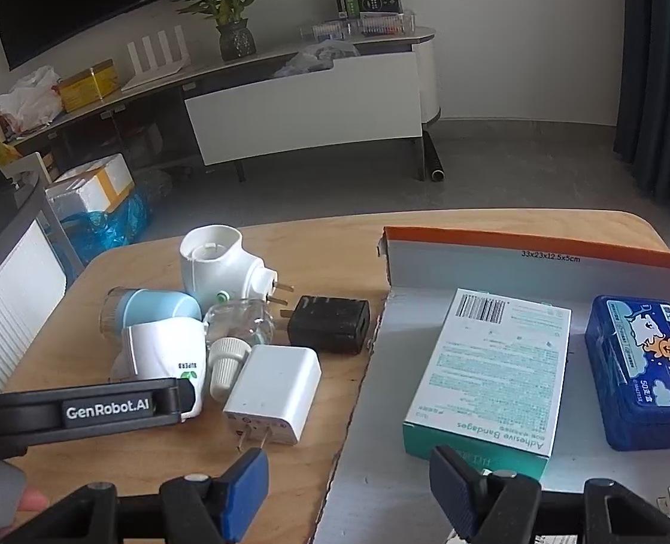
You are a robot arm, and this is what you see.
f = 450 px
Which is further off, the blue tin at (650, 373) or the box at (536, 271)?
The box
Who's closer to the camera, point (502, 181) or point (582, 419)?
Point (582, 419)
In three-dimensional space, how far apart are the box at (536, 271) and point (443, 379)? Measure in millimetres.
~111mm
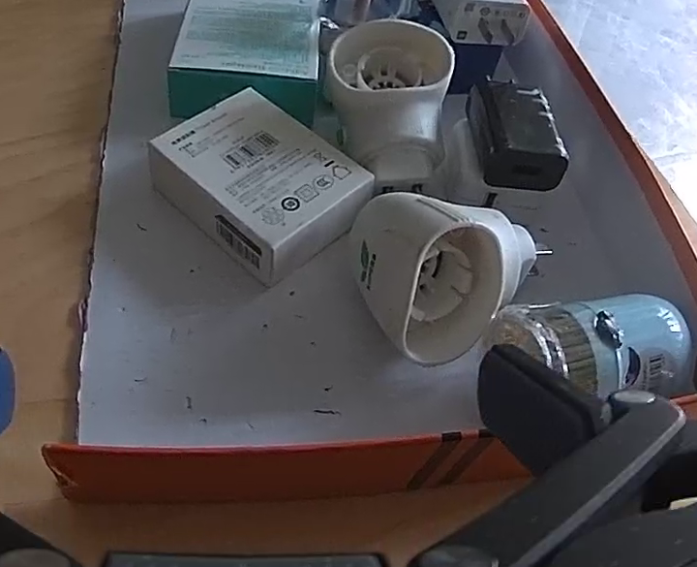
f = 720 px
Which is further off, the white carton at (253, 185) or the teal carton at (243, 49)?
The teal carton
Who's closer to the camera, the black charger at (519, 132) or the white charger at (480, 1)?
The black charger
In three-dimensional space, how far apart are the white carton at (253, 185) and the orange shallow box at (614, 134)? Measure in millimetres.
~158mm
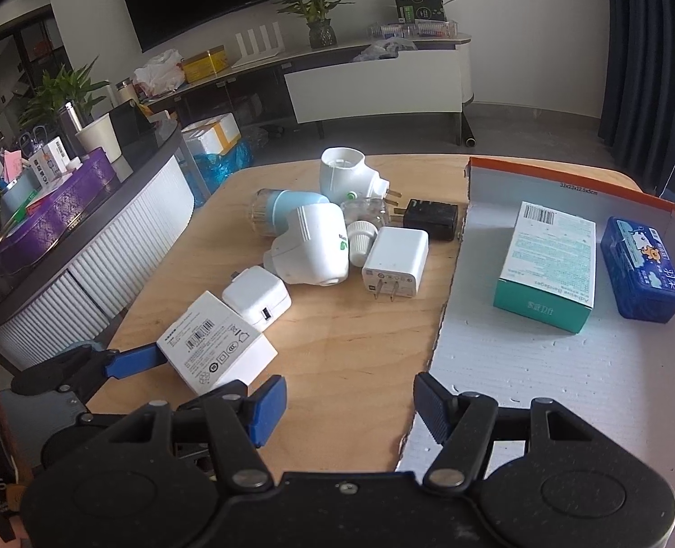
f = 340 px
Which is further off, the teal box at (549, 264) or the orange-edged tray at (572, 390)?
The teal box
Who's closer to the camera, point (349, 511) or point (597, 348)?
Point (349, 511)
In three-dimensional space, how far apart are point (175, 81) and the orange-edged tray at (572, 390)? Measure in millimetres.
~1696mm
